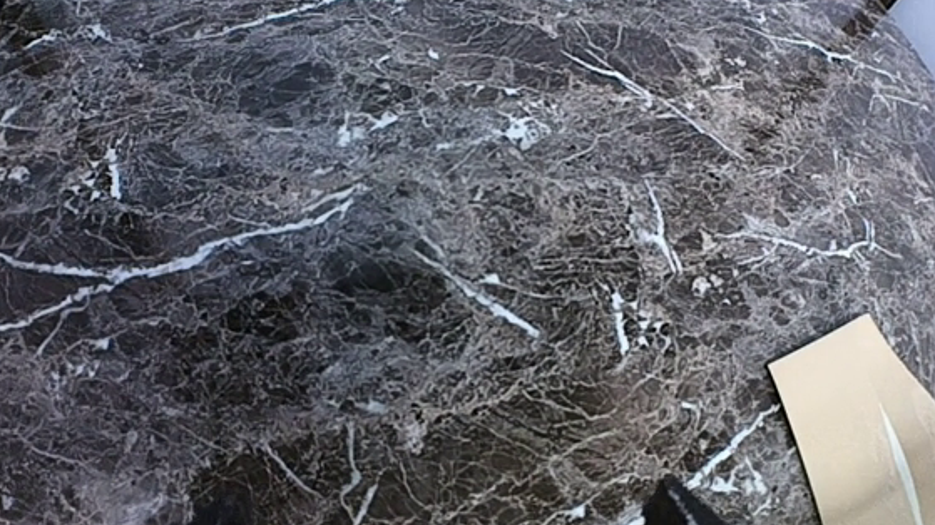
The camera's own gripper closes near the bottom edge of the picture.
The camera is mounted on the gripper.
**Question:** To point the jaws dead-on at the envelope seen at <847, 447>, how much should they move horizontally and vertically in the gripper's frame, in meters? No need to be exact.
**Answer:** 0.27 meters to the right; 0.18 meters down.

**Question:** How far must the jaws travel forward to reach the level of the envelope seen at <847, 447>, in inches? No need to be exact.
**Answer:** 6 inches.

